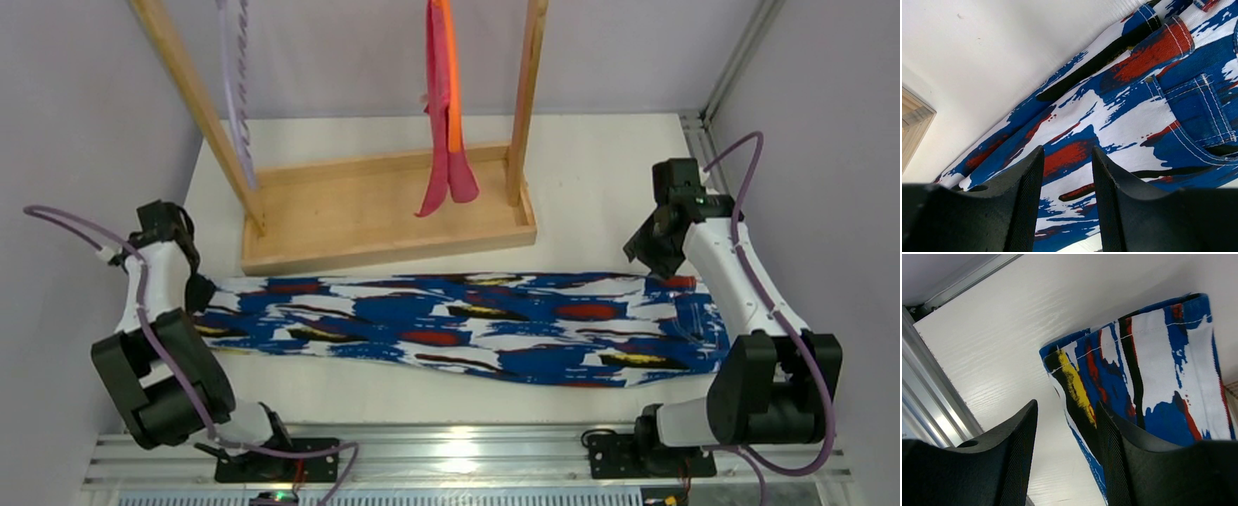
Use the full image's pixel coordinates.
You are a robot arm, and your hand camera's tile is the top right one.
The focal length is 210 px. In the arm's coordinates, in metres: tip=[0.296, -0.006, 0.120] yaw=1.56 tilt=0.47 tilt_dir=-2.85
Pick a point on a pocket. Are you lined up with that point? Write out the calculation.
Pocket: pixel (1196, 105)
Spot straight below the gripper: (1079, 112)
Gap right in the image ~ 0.110 m
Gap up in the image ~ 0.017 m
Image right, in the arm's axes = (cos(yaw), sin(yaw)) = (cos(1.56), sin(1.56)) = (0.011, 1.000)
Image up, in the arm's axes = (-sin(yaw), cos(yaw)) = (-1.000, 0.011)
Move = gap right * image right + gap up * image up = 0.110 * (0.011, 1.000) + 0.017 * (-1.000, 0.011) = (-0.016, 0.110) m
New position = tip + move = (0.296, -0.006) + (-0.016, 0.110) = (0.280, 0.104) m
Length of the move = sqrt((-0.016)**2 + 0.110**2) = 0.111 m
Lined up (within 0.02 m)? 0.111 >= 0.02, so no
